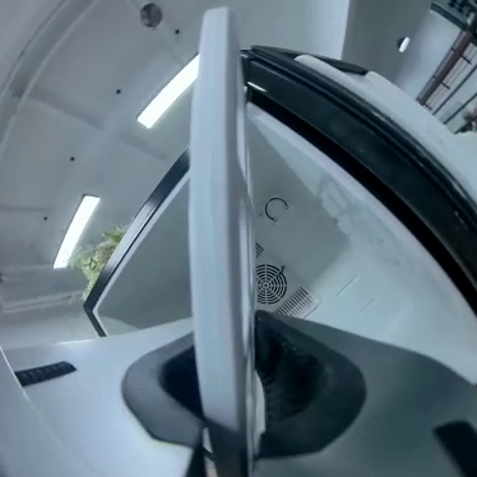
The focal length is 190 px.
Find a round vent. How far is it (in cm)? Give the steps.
Location: (271, 283)
Edge pixels: (271, 264), (271, 304)
Span in pixels = 304 − 264 = 40 px
Real span ≈ 7.9 cm
Depth = focal length × real span ÷ span in pixels = 190 × 7.9 ÷ 40 = 37.5 cm
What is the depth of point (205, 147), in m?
0.060
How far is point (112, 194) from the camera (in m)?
2.870
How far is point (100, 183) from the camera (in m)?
2.524
